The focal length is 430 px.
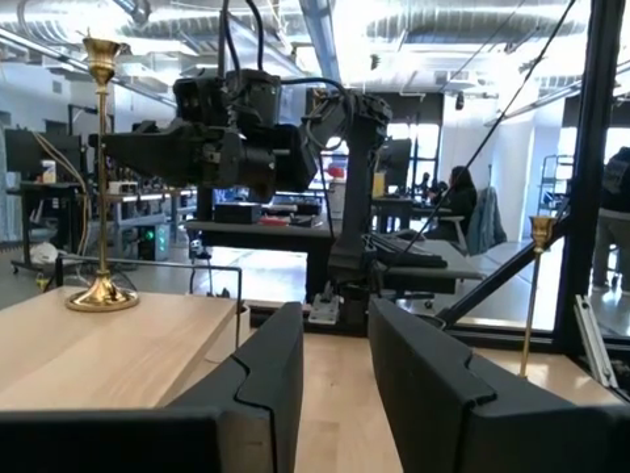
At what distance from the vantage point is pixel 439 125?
487.5 cm

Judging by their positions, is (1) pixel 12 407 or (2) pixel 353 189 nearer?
(1) pixel 12 407

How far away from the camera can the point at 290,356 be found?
0.245 ft

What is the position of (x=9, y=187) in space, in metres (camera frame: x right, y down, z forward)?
(-2.982, -0.481, 3.965)

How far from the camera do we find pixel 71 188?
4.02m

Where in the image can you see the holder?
(104, 184)

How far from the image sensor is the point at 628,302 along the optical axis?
4.06 meters

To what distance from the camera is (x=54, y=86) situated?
15.595 feet

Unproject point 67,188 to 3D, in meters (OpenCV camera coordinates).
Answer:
(-2.407, -0.465, 3.989)

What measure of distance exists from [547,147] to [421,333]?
5290mm

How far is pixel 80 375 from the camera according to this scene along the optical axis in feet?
0.84

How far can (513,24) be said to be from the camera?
4121 mm

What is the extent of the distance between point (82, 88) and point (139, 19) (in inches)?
54.21

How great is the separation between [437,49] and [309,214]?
13.125ft

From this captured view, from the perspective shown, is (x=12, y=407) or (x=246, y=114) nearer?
(x=12, y=407)

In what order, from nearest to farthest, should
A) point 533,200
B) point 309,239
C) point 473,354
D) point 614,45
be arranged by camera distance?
point 473,354
point 614,45
point 309,239
point 533,200

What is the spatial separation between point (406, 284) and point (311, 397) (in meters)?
0.60

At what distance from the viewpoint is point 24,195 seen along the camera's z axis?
382.0cm
